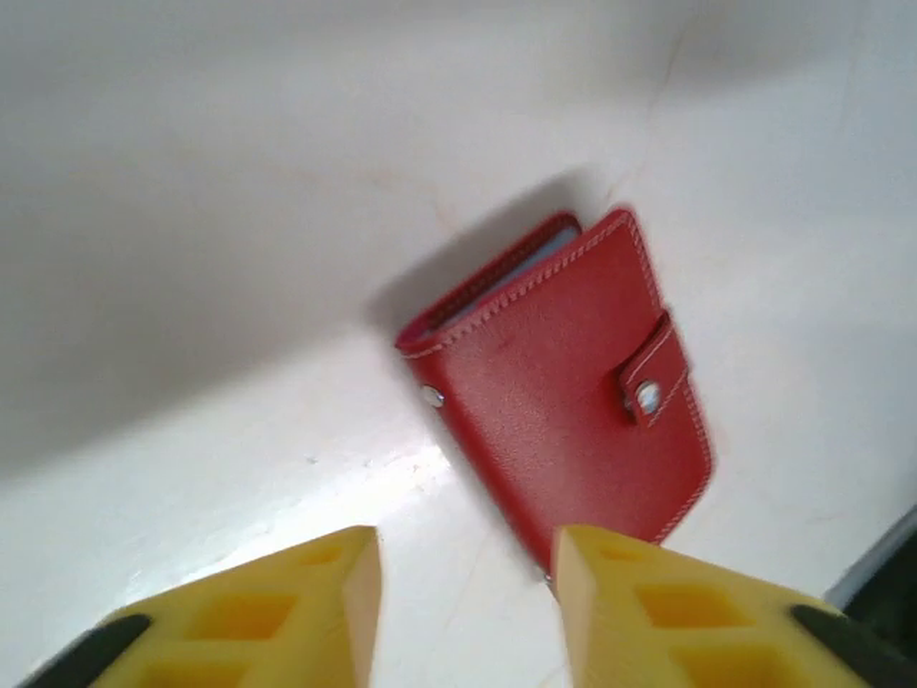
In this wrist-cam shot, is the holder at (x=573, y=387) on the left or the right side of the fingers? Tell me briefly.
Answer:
Right, that's it.
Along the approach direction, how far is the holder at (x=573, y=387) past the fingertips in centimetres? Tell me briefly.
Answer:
7.0 cm more.
